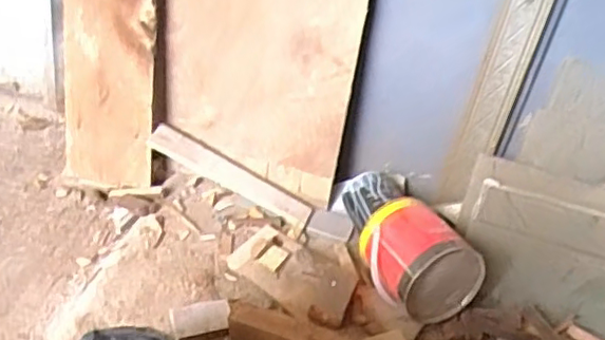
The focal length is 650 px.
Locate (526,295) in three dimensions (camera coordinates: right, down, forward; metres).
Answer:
(0.390, 0.218, 1.153)

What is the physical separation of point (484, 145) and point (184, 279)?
60.3cm

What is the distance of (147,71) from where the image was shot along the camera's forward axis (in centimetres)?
123.4

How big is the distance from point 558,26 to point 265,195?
0.62m

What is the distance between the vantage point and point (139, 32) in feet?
3.93

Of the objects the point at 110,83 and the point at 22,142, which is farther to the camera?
the point at 22,142

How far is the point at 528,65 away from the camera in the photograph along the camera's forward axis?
1146mm

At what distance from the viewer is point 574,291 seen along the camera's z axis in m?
1.14

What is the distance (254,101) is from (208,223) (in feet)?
0.84

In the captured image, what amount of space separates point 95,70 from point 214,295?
19.09 inches

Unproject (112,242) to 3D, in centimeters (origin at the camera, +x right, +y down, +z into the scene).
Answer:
(-35.6, 13.5, 120.8)

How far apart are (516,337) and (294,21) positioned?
68.4 cm

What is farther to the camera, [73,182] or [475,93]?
[73,182]

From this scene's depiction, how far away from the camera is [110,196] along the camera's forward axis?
1.30 metres

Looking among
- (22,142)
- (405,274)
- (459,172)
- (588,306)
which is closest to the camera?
(405,274)

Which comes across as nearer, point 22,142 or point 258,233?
point 258,233

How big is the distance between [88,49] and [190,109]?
22.3 cm

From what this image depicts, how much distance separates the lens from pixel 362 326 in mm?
1086

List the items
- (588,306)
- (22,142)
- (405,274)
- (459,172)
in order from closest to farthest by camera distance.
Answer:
(405,274) → (588,306) → (459,172) → (22,142)

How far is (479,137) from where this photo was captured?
122.5 cm

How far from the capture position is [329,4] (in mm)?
1180

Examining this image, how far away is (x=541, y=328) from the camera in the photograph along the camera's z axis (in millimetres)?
1119

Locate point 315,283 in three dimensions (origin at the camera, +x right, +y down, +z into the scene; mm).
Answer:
(21, 197, 1135)
